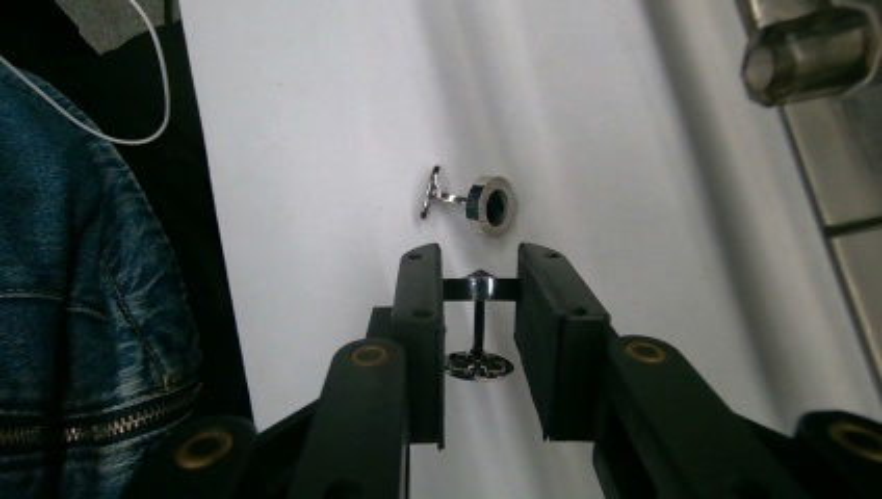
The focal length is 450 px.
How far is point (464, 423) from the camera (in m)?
0.13
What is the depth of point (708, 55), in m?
0.15
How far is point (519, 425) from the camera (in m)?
0.13
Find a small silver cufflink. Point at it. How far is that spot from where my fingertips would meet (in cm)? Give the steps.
Where the fingertips would meet: pixel (476, 275), depth ≈ 11.2 cm
Small silver cufflink: pixel (491, 202), depth ≈ 13.4 cm
Forward = object depth − fingertip depth = 13.4 − 11.2 = 2.2 cm
Right of the fingertips ≈ 0.6 cm
Down from the fingertips ≈ -2.0 cm
Total distance = √(forward² + right² + down²) = √(2.2² + 0.6² + (-2.0)²) = 3.0 cm
